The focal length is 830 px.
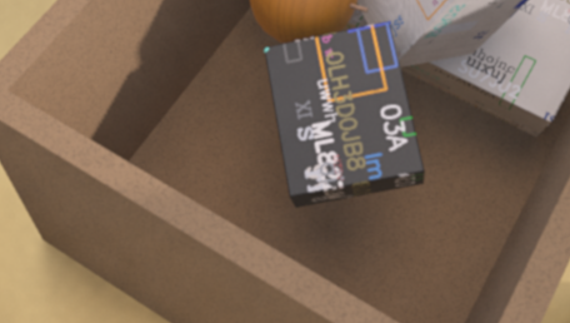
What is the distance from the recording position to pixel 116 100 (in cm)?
48.0

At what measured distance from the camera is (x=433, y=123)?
1.859 ft

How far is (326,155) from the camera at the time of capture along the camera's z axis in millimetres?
430

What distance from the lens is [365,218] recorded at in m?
0.532

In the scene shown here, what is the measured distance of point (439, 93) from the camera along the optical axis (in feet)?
1.896

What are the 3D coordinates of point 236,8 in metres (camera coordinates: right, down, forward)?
(-0.034, -0.108, 0.581)

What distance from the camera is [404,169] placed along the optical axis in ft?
1.387

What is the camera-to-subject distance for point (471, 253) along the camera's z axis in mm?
525

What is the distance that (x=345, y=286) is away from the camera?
511mm

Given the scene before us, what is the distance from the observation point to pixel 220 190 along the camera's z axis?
0.537m
